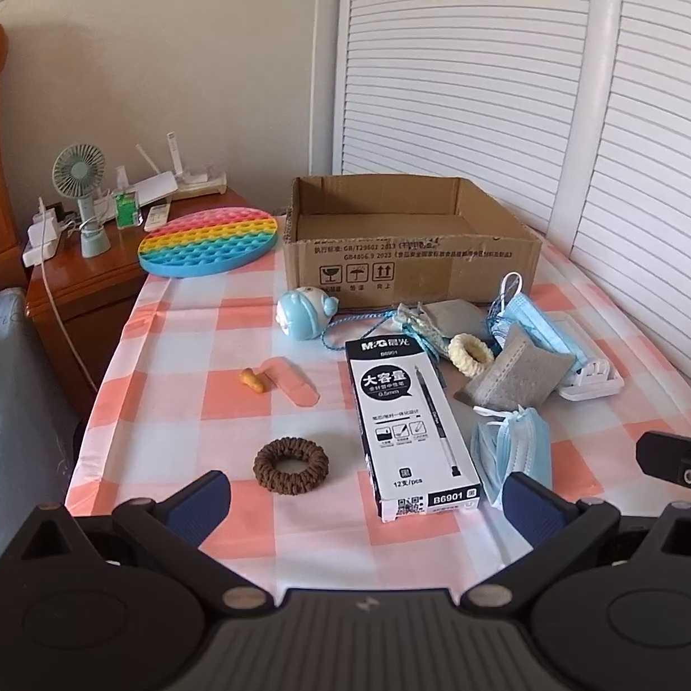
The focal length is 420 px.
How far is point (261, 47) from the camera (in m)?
0.795
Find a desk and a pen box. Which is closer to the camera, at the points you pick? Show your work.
Desk: pixel (192, 313), depth ≈ 39.5 cm
Pen box: pixel (409, 428), depth ≈ 27.4 cm
Compare the depths: 27.4 < 39.5
Closer to the camera: pen box
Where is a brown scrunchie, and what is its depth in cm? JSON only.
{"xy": [291, 465], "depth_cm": 27.1}
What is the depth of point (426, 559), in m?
0.224
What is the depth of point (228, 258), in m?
0.470
